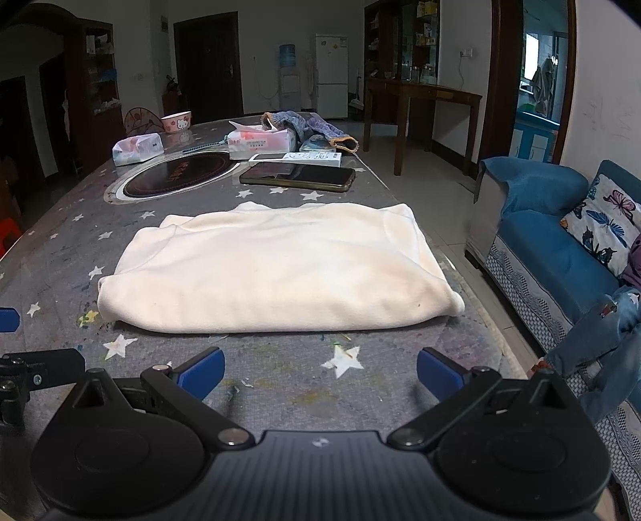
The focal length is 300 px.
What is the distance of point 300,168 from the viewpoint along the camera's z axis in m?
0.424

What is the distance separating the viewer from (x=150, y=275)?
0.673 ft

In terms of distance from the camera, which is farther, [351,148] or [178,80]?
[178,80]

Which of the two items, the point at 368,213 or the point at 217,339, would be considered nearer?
the point at 217,339

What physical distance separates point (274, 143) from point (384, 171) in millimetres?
2030

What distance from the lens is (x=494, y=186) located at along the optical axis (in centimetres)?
103.1

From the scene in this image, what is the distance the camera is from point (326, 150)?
1.572 feet

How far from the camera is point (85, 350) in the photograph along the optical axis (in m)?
0.178

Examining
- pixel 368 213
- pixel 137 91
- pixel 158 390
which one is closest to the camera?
pixel 158 390

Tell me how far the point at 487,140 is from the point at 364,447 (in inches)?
103.48

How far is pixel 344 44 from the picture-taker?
337.8cm

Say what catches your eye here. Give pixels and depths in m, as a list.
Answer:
- cream shirt (277, 273): 0.210 m

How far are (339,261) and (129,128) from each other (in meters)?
4.397

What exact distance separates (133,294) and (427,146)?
3283 mm

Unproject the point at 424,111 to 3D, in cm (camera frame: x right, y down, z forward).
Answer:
(110.9, -175.3, 265.7)

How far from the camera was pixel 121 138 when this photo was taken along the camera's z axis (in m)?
3.065

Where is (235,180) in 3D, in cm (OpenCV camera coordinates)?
(-13.0, -14.9, 42.7)

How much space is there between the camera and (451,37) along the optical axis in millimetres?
1900
